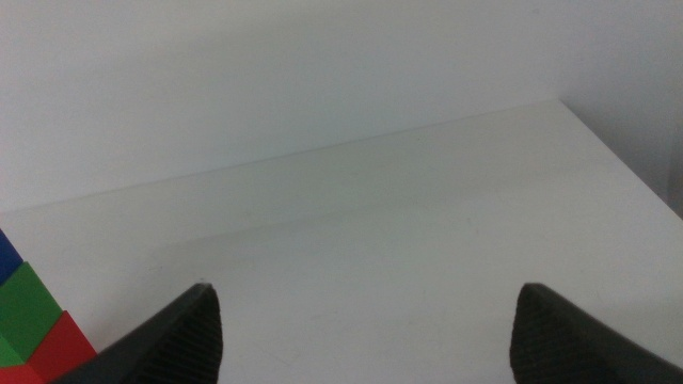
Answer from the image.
- end effector to the green cube seen at 29,308 axial: 18.3 centimeters
- L/R of the green cube seen at 29,308 w.r.t. gripper: left
